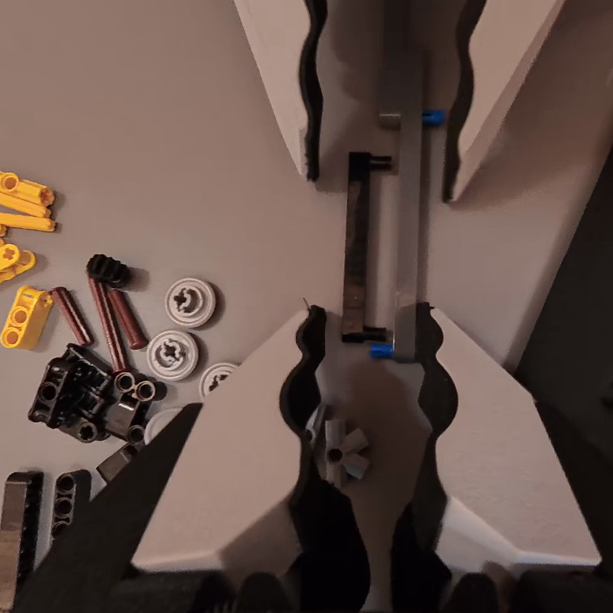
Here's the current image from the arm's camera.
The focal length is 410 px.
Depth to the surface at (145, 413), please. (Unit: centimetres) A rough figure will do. About 16 centimetres
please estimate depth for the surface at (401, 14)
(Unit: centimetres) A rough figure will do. About 17 centimetres
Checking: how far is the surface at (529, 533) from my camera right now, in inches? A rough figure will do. About 2 inches
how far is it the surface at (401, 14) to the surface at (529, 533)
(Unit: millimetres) About 185 millimetres
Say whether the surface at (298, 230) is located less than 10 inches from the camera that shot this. Yes
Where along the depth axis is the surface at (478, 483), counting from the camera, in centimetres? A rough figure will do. About 7 centimetres
